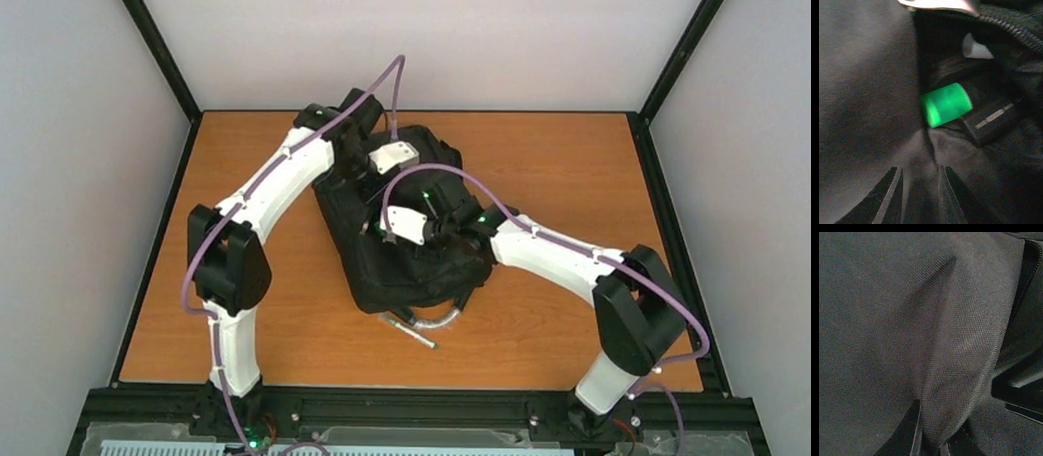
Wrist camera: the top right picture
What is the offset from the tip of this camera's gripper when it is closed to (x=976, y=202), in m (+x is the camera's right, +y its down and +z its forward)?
(0.020, -0.005, -0.036)

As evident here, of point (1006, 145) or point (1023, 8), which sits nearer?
point (1023, 8)

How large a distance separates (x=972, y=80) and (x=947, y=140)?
54 millimetres

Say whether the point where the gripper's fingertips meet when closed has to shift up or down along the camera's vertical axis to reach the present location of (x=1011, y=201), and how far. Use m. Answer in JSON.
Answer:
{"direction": "down", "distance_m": 0.037}

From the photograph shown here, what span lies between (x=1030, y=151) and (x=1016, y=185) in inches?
1.19

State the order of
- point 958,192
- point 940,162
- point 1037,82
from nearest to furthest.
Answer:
point 958,192 → point 1037,82 → point 940,162

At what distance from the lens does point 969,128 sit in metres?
0.146

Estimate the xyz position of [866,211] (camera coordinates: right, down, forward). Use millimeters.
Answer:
(-19, 29, 52)

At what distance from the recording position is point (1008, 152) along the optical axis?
0.162 m

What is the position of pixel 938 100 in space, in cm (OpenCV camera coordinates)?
(0.6, -0.9, 14.1)

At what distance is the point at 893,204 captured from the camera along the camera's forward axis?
6.9 cm

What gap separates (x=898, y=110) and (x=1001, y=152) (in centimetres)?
9.9

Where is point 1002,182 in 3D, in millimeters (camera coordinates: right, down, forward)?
(58, 58, 153)

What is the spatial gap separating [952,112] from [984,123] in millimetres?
27

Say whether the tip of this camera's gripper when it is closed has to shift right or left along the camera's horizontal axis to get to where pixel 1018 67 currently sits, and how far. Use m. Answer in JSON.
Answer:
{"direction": "right", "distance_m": 0.047}

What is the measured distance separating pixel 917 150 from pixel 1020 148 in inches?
3.51

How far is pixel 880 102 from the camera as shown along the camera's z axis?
0.110 meters

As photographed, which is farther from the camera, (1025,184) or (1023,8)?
(1025,184)

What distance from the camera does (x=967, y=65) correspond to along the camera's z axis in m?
0.158

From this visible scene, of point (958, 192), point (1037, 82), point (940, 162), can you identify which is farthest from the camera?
point (940, 162)

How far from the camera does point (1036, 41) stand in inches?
2.86

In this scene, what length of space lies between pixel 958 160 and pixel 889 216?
0.320 ft

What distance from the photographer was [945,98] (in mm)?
143

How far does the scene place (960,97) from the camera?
0.147 m

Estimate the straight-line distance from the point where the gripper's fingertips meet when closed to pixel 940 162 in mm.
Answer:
56

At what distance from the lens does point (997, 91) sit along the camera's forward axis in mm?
157

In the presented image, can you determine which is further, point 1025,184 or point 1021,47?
point 1025,184
